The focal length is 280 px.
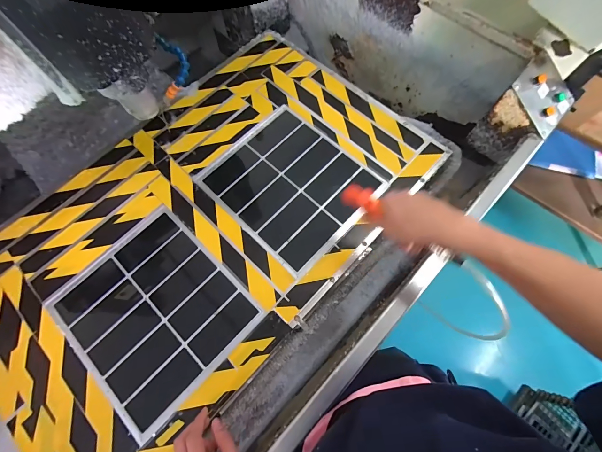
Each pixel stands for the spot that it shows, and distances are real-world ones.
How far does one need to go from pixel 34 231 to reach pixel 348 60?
980 mm

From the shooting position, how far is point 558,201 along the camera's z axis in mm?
1269

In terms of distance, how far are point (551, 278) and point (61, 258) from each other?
0.781m

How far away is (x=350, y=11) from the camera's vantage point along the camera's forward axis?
0.824 m

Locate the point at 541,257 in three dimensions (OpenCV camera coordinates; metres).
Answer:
(0.240, 0.032, 0.283)

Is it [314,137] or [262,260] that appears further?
[314,137]

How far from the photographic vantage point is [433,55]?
0.734 metres

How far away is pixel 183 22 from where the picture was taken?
1043 millimetres

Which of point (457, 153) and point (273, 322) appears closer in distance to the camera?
point (273, 322)

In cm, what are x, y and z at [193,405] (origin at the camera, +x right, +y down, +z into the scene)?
(-18.6, 31.0, 49.2)

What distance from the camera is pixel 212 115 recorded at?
68.9 cm

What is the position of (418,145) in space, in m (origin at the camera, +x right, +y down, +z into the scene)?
(0.269, -0.184, 0.649)

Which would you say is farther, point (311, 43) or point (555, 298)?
point (311, 43)

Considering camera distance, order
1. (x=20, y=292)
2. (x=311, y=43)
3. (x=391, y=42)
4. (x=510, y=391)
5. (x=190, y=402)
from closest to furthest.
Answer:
1. (x=190, y=402)
2. (x=20, y=292)
3. (x=391, y=42)
4. (x=311, y=43)
5. (x=510, y=391)

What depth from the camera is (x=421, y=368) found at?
54.8 centimetres

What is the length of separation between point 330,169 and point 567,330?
465mm

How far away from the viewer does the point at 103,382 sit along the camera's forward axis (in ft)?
1.657

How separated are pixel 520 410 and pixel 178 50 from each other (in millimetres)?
1556

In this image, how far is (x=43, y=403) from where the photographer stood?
19.45 inches

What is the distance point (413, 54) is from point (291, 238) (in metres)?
0.612

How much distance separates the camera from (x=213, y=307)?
0.542 metres

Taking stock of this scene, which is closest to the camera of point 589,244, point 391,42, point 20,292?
point 20,292

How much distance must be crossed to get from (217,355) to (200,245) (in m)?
0.213
